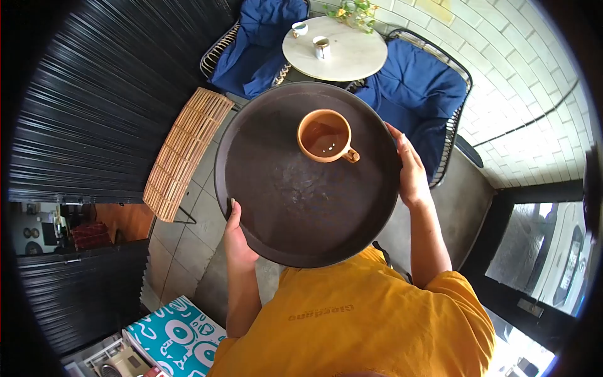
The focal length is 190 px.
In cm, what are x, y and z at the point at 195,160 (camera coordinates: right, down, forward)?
(-74.3, -23.1, 115.3)

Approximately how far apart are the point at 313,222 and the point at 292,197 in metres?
0.060

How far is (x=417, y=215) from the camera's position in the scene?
30.0 centimetres

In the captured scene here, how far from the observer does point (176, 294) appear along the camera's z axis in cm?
148.1

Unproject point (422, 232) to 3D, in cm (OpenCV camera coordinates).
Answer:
(21.4, 6.9, 29.9)

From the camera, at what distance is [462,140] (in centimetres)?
113.4

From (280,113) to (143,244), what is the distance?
232.8 centimetres

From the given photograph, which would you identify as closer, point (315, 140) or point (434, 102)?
point (315, 140)

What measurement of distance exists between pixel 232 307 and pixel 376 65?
104.0cm

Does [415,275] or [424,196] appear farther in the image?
[415,275]

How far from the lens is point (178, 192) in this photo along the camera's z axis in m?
1.146

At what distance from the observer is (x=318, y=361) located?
0.140 meters

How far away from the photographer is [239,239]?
0.341 meters

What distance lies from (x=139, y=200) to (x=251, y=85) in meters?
1.336

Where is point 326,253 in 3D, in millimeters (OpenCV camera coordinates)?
(43, 112, 355)

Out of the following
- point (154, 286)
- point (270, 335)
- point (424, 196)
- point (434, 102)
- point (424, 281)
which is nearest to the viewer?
point (270, 335)

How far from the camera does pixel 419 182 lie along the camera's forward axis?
272 mm

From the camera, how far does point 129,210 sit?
1.634m

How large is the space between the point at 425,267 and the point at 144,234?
7.893ft

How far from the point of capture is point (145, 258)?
1.588 m

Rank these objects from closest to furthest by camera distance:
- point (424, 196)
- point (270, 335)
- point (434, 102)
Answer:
point (270, 335), point (424, 196), point (434, 102)

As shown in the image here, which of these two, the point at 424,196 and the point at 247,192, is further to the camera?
the point at 247,192

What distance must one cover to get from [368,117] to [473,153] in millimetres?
1557
